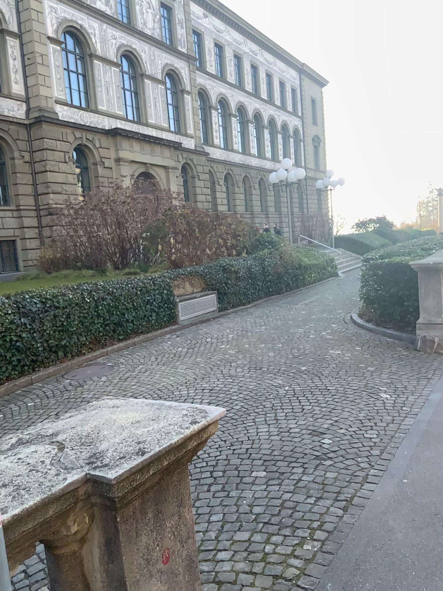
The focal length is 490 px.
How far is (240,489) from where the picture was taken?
3434 millimetres

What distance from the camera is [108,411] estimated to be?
158 centimetres

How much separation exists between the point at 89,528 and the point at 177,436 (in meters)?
0.32

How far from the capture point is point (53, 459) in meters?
1.22

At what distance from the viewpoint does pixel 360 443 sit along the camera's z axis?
402 centimetres

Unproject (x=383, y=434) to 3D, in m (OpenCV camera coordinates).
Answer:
(1.37, 1.22, 4.16)

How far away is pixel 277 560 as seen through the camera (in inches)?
100

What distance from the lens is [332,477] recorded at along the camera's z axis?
11.3ft

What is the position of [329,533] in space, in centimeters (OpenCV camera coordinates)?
(62, 137, 277)

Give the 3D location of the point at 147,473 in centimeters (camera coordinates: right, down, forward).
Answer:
(-20, 50, 133)

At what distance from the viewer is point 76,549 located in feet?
4.33

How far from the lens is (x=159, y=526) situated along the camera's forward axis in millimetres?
1429

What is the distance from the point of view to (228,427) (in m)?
4.74

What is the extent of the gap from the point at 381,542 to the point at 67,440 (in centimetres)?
207
